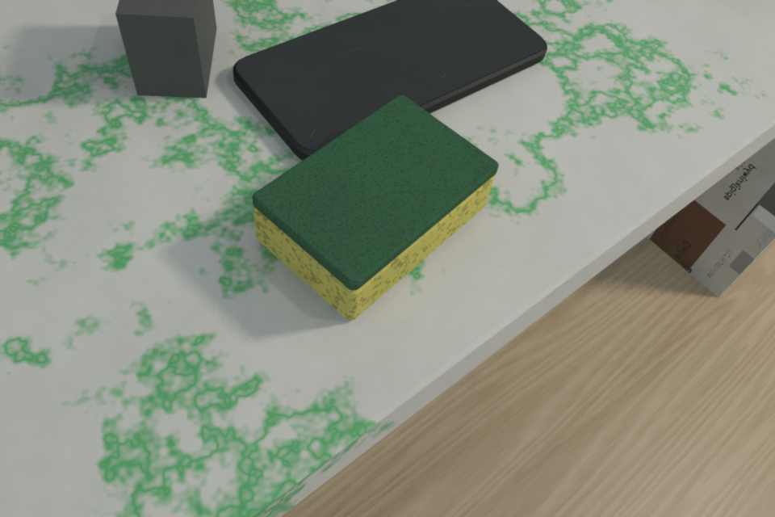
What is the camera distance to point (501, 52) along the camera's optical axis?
0.365 m

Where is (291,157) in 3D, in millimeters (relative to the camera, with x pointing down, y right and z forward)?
(-47, -45, 320)

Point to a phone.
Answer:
(384, 65)

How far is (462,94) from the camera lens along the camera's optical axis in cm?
34.9

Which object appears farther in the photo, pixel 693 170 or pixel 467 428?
pixel 467 428

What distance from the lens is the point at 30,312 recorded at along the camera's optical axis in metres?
0.263

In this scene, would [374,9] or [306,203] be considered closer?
[306,203]

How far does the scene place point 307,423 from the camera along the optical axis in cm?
24.8

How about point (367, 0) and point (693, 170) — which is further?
point (367, 0)

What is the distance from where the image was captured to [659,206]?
12.80 inches

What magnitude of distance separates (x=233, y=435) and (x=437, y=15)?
253 millimetres

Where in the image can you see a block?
(169, 45)

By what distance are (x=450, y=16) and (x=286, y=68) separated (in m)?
0.101

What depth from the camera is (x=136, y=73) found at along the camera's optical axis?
0.322 m

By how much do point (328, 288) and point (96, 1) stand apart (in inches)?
8.97

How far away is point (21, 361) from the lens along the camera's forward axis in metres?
0.251

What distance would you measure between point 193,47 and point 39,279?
0.122 meters

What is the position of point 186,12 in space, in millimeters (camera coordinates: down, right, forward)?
(-108, -88, 300)

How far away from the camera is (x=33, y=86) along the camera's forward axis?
33.0 centimetres
